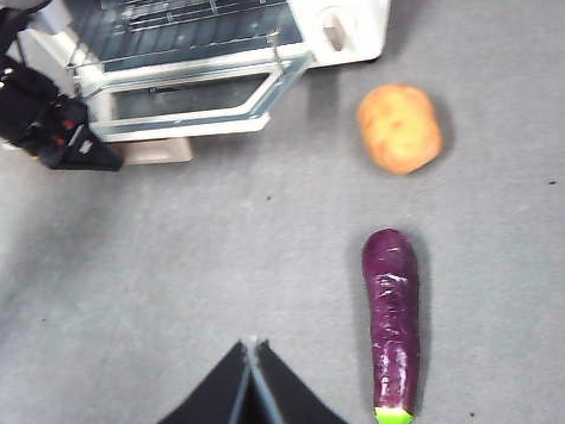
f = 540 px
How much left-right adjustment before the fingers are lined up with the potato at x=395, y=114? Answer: Estimate: 12 centimeters right.
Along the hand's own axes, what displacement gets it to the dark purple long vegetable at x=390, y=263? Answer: Move the gripper 11 centimeters right, 9 centimeters down and 27 centimeters forward.
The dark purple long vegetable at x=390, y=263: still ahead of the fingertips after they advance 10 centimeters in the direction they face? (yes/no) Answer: Yes.
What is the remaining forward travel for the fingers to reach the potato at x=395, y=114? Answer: 35 centimeters ahead.
